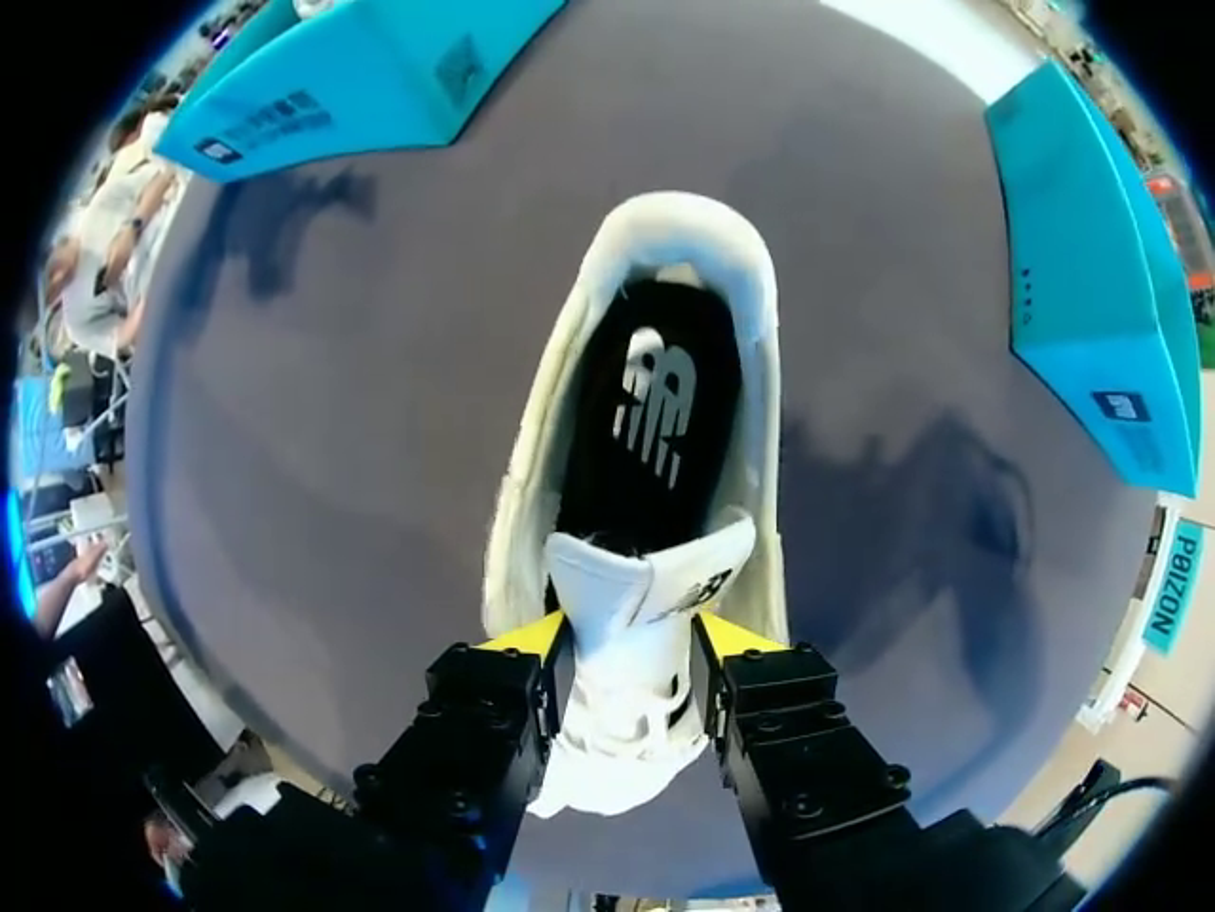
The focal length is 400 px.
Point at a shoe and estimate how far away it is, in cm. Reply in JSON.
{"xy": [648, 441], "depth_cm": 15.5}
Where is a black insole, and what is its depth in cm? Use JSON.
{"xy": [659, 371], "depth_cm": 15.0}
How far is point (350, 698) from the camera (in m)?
0.222
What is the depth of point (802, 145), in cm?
17.2
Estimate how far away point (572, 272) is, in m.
0.186
